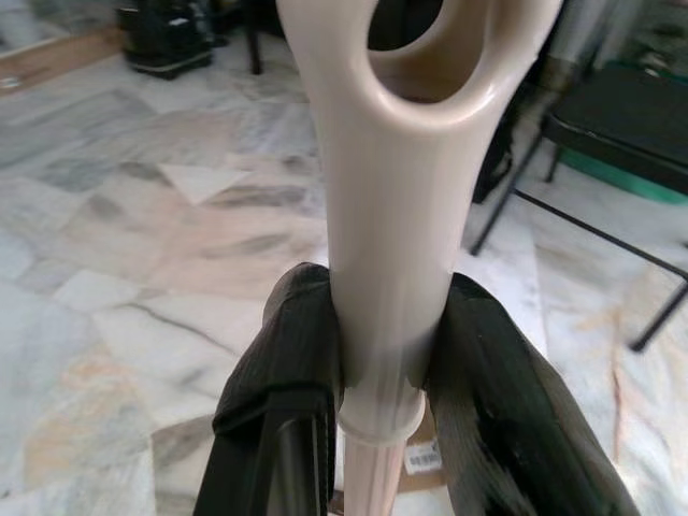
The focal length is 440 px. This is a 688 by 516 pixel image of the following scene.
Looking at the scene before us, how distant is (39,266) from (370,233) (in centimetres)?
118.9

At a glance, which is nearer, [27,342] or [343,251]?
[343,251]

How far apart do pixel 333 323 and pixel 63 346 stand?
99.5 centimetres

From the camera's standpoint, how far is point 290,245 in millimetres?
1056

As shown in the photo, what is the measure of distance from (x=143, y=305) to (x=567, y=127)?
3.011 ft

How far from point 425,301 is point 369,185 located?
0.02 metres

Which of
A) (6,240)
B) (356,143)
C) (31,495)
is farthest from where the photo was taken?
(6,240)

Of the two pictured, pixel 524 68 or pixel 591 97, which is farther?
pixel 591 97

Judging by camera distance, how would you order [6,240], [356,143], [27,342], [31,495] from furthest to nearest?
[6,240]
[27,342]
[31,495]
[356,143]

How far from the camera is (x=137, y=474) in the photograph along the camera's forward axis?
28.67 inches

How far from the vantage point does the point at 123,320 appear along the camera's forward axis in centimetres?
91.4

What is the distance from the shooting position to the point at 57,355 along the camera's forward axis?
867 millimetres

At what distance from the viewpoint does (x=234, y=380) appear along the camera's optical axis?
0.09 metres

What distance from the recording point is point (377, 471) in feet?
0.42

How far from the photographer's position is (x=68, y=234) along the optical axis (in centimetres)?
107.5

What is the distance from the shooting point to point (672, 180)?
705 millimetres

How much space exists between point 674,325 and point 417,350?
1.11m

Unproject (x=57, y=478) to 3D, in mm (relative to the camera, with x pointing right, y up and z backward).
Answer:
(-488, -381, -727)

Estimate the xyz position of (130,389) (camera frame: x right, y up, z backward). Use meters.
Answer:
(-0.412, -0.259, -0.823)

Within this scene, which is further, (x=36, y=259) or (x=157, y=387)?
(x=36, y=259)

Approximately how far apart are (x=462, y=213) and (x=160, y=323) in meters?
0.95

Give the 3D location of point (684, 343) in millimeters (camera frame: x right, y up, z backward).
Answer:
(715, -188, -902)

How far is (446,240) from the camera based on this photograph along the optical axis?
0.214 feet
